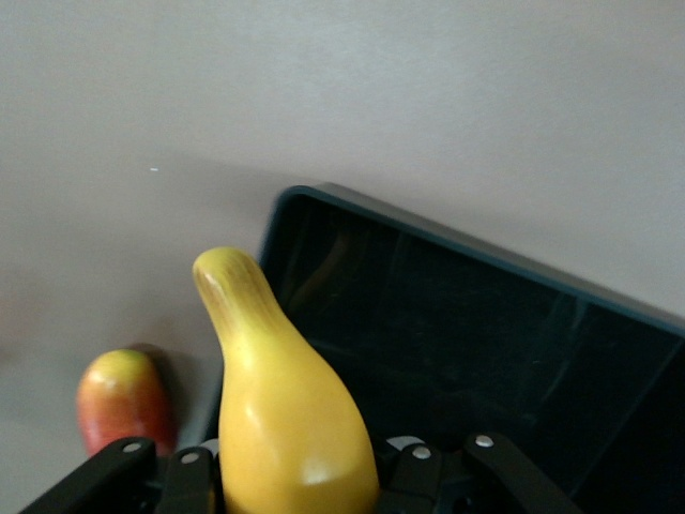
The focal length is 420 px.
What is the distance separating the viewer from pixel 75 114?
0.289 meters

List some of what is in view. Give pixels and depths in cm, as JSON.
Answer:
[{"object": "yellow banana", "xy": [280, 406], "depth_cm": 10.2}]

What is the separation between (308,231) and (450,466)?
21.9 centimetres

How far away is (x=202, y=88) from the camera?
28.0 centimetres

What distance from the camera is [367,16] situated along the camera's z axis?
0.262 meters

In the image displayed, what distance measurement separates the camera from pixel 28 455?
1.274 feet

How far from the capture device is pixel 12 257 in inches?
12.80

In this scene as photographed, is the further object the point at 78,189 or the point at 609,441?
the point at 609,441

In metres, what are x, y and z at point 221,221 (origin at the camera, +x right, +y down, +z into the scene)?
(-0.093, -0.030, 0.309)

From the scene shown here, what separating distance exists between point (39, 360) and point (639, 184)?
49.4 centimetres

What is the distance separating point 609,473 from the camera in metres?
0.344

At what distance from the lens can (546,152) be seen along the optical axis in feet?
0.927

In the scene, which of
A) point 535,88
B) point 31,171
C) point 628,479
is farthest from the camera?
point 628,479

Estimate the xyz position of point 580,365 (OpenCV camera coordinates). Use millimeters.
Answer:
(189, 84, 331)

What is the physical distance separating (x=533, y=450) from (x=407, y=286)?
19.2 centimetres

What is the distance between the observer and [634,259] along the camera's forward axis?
304 mm

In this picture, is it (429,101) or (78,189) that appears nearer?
(429,101)

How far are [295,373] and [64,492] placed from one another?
0.203ft
